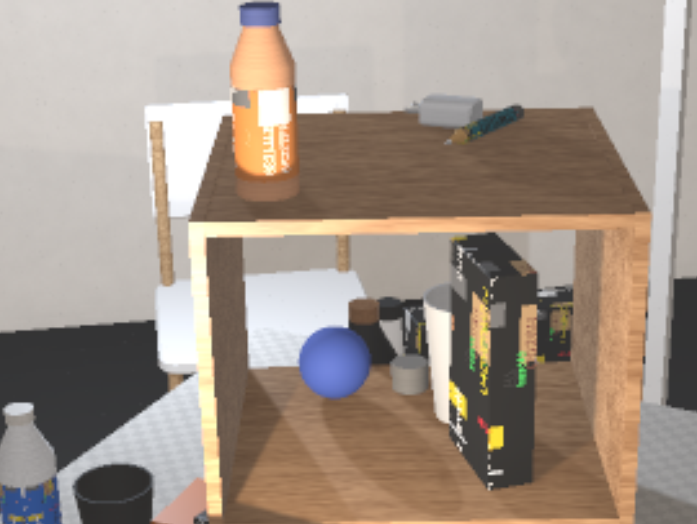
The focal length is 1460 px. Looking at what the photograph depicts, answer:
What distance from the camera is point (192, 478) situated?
1.752 metres

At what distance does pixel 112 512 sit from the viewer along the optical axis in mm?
1507

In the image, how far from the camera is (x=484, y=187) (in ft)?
3.670

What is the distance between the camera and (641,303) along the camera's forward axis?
1079 mm

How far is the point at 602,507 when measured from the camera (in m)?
1.162

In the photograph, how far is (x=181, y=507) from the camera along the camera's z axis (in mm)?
1651

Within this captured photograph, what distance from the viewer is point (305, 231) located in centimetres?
106.1

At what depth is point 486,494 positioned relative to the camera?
1185 millimetres

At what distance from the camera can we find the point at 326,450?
4.135 feet
